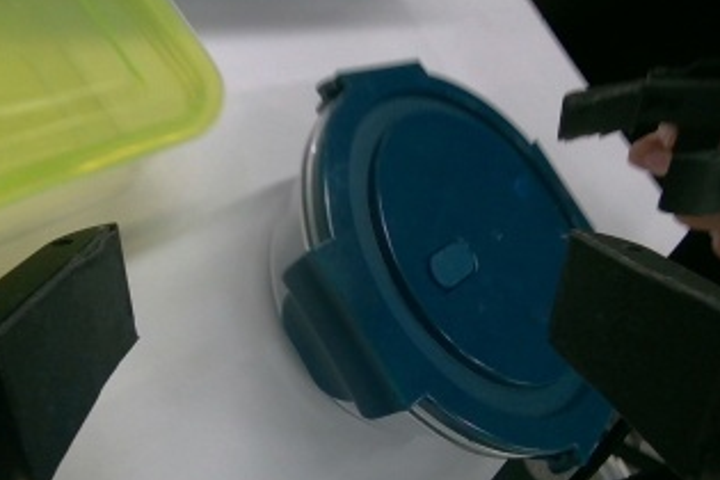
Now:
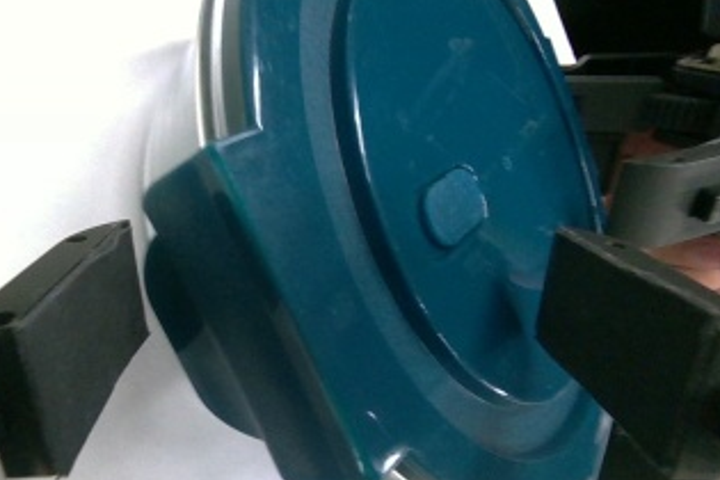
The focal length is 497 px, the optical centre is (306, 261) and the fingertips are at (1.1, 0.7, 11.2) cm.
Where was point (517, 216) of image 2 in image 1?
[504, 267]
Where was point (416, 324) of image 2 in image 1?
[431, 331]
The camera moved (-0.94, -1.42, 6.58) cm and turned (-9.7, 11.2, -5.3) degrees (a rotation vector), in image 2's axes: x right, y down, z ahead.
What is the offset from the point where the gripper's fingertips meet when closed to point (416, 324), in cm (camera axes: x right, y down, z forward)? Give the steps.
Match in image 1: (431, 331)
Lens distortion: small
Corrected for the turn = (431, 331) rotated by (9.7, -11.2, 5.3) degrees = (328, 252)
Disparity in x = 328 - 416 = -88 px
Pixels from centre = 328 - 306 = 22 px
Depth = (focal length * move right - pixels from centre * move ahead) / disparity = (497 * (-0.94) - 22 * 6.58) / (-88) = (-467.18 - 144.76) / (-88) = -611.94 / (-88) = 7.0 cm
Right of the camera = (x - centre x) * depth / focal length = (416 - 306) * 7.0 / 497 = 1.5 cm
Down from the camera = (y - centre y) * depth / focal length = (324 - 261) * 7.0 / 497 = 0.9 cm
Offset = (right, down, depth) - fingertips = (1.5, 0.9, 7.0) - (1.1, 0.7, 11.2) = (0.4, 0.2, -4.2) cm
Between the fingers? maybe
